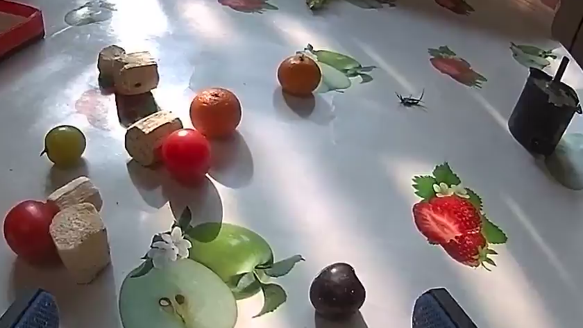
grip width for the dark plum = 26 millimetres
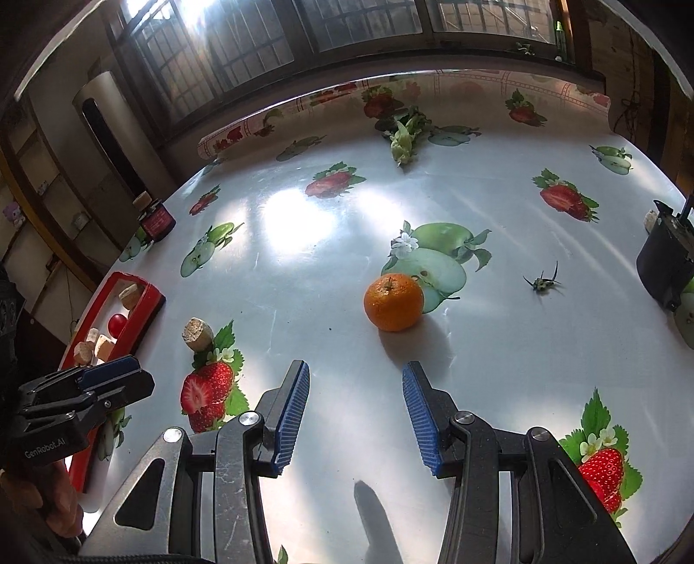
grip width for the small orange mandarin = 36 millimetres
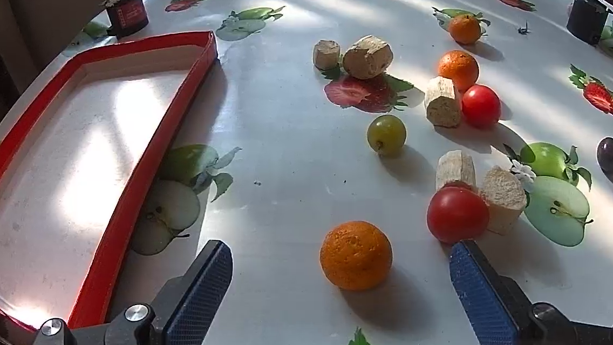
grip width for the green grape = 26 millimetres
